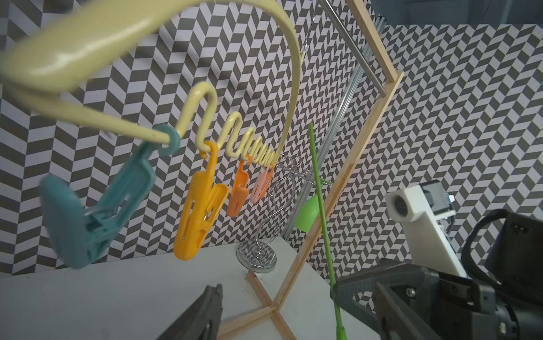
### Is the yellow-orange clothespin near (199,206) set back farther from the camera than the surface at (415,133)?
No.

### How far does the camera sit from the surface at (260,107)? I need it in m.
0.545 m.

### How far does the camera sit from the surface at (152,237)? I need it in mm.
490 mm.

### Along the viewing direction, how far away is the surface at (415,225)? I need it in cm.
19.2 cm.

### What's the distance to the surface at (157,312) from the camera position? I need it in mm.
388 mm.

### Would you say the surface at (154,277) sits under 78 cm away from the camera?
Yes.

